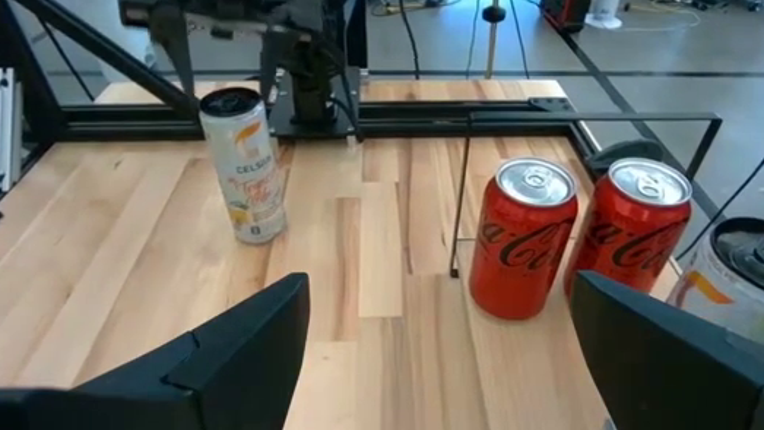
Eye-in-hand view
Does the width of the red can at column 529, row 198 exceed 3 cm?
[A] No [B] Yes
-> B
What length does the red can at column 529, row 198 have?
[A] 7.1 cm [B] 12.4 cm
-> B
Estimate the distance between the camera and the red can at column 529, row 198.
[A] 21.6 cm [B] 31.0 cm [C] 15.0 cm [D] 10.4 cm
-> B
